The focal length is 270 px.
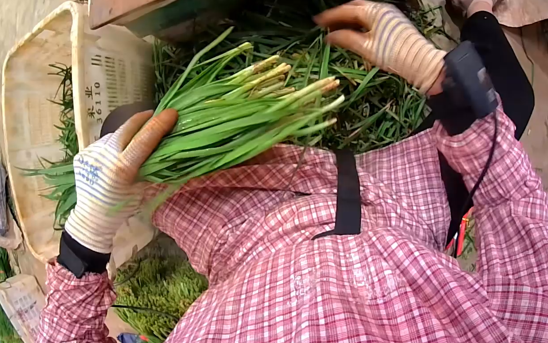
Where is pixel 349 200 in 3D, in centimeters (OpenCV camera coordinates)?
(9.6, 3.7, 33.9)

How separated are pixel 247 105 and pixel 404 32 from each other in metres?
0.19

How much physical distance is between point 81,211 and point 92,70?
0.40 metres

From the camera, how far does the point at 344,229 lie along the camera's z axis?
0.31 metres

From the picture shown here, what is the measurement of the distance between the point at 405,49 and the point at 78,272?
42.2 centimetres

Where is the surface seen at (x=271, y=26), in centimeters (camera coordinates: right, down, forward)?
(-0.3, -26.3, 44.8)

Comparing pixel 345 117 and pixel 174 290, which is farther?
pixel 174 290

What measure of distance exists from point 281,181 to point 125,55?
55.2cm

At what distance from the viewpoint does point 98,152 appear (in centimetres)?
23.7

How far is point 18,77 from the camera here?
1.813 feet

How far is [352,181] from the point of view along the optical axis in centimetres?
36.9

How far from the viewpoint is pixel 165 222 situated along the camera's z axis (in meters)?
0.41

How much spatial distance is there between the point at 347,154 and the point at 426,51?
0.740 ft

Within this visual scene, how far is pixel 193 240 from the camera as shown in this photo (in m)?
0.39

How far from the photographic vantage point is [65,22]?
465mm

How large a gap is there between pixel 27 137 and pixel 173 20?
0.67 metres

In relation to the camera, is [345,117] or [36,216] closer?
[345,117]

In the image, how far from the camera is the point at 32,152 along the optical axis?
0.66m

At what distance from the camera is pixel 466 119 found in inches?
8.90

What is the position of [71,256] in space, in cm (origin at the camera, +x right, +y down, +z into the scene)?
(-21.9, 9.8, 22.8)
